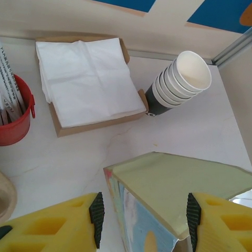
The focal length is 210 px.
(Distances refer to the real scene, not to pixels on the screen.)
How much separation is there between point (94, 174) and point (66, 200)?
0.239 feet

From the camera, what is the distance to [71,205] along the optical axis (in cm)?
7.9

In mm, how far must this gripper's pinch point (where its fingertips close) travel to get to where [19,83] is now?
330

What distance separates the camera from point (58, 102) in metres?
0.423

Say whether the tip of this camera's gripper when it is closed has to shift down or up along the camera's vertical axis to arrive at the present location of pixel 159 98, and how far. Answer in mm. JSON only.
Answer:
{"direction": "up", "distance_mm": 95}

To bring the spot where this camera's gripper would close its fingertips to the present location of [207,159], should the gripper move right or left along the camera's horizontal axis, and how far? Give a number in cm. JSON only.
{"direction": "right", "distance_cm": 22.9}

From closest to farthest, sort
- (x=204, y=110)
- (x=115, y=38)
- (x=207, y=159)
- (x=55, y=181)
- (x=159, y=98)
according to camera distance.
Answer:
(x=55, y=181)
(x=159, y=98)
(x=115, y=38)
(x=207, y=159)
(x=204, y=110)

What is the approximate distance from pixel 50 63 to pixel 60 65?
21 millimetres

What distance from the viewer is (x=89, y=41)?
50.5cm

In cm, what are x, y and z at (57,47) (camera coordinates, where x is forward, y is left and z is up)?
(46.4, 15.0, 17.3)

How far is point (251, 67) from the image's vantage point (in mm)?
679

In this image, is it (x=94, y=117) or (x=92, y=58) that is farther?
(x=92, y=58)

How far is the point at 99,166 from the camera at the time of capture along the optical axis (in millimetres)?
460

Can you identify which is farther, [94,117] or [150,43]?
[150,43]

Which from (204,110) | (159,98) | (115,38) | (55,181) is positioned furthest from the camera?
(204,110)

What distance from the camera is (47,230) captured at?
0.239ft

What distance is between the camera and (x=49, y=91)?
0.423 meters

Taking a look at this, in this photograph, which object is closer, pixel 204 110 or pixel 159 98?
pixel 159 98

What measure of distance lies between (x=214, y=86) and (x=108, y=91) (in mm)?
425

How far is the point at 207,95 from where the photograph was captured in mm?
680

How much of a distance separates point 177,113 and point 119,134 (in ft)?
0.660

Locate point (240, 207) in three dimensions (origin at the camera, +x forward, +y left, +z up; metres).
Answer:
(0.070, -0.041, -0.029)

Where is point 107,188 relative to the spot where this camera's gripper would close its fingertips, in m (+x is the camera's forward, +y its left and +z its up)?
(0.357, 0.049, -0.100)

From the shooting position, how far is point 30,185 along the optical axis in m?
0.398

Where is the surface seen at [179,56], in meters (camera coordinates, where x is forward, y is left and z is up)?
(0.398, -0.106, 0.137)

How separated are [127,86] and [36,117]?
0.705 feet

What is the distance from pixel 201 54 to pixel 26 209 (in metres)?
0.707
